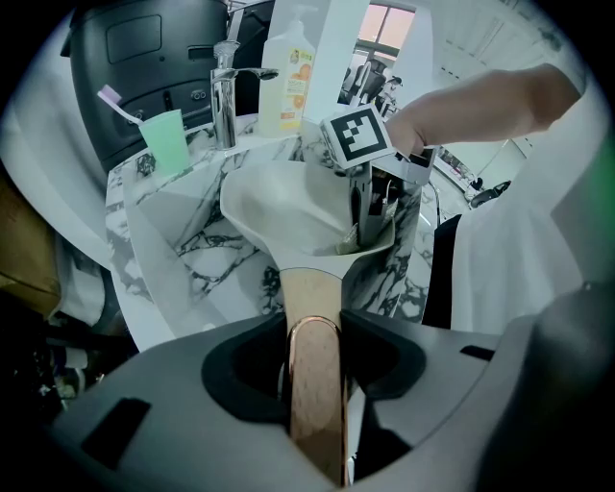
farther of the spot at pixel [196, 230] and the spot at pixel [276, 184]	The spot at pixel [276, 184].
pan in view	Yep.
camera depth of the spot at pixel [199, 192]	224 millimeters.
